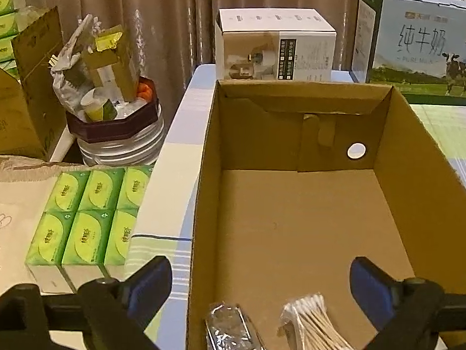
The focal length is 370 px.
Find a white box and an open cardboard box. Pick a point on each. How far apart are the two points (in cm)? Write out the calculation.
White box: at (274, 44), depth ≈ 55.4 cm
Open cardboard box: at (431, 156), depth ≈ 33.1 cm
Offset across the image ≈ 23.3 cm
Depth offset = 55.4 - 33.1 = 22.3 cm
Total distance = √(offset across the image² + depth offset²) = √(23.3² + 22.3²) = 32.3 cm
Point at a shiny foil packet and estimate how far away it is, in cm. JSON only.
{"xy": [230, 332], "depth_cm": 23.4}
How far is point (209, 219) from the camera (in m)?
0.32
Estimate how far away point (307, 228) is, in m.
0.41
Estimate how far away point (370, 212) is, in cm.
43.3
